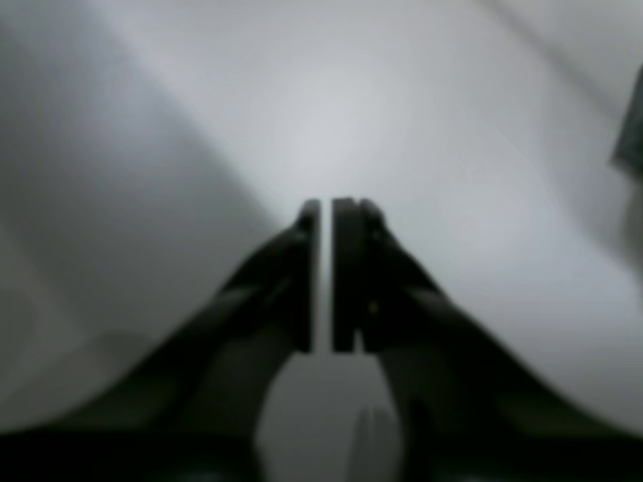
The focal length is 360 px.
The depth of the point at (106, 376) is 6.6 inches.
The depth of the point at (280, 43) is 9.5 inches.
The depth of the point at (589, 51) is 11.4 inches.
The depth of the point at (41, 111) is 7.9 inches.
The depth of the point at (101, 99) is 8.2 inches.
